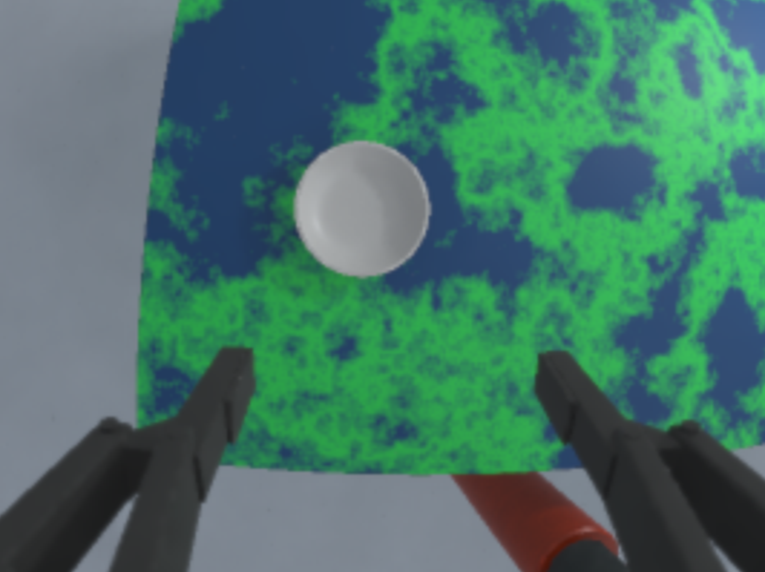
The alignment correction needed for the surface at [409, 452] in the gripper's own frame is 2.4 cm to the right and 21.3 cm down.
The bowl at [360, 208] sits 30.6 cm from the gripper's fingertips.
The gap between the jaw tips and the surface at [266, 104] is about 34.1 cm.
